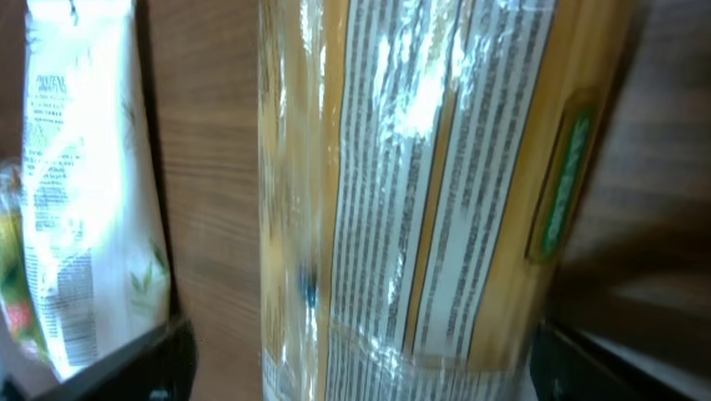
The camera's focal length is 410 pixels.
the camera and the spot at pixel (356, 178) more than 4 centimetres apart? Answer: yes
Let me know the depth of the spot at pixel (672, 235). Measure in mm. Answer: Maybe 81 millimetres.
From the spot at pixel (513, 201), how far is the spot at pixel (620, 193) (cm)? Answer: I get 2.9 centimetres.
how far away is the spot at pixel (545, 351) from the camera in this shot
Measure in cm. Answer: That's 8.6 centimetres.
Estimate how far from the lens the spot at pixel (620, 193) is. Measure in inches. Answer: Maybe 3.3 inches.
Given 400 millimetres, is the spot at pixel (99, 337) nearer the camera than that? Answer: yes
